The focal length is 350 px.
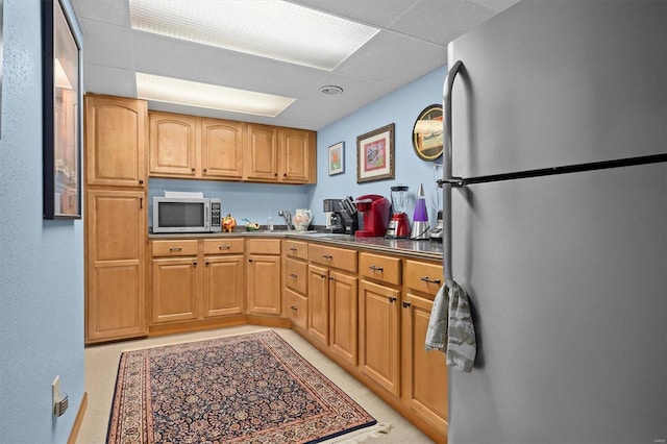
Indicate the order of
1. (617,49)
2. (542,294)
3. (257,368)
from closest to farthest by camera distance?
(617,49) < (542,294) < (257,368)

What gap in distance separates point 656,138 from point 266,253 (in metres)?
3.19

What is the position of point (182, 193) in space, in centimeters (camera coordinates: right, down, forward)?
(-162, -31, 378)

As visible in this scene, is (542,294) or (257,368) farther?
(257,368)

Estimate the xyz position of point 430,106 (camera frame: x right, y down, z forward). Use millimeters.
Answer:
(721, -853, 2604)

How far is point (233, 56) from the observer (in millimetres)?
2383

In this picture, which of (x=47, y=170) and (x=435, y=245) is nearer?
(x=47, y=170)

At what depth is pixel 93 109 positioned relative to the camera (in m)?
3.03

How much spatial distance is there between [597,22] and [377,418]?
192cm

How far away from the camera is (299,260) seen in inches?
124

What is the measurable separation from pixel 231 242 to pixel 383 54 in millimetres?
2259

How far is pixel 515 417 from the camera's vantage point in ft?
3.03

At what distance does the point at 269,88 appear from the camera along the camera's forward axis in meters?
2.93

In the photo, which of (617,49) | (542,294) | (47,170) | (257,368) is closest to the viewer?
(617,49)

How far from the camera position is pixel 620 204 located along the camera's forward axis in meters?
0.73

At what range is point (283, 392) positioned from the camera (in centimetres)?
218

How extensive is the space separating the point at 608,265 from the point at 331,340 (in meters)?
2.08

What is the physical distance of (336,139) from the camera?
3938mm

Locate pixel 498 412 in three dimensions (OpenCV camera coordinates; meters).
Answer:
(0.45, 0.52, 0.97)

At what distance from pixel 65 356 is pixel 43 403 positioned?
38 centimetres

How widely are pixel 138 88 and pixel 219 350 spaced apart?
2.42 meters

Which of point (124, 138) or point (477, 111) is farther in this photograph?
point (124, 138)

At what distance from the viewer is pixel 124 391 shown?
2197 mm
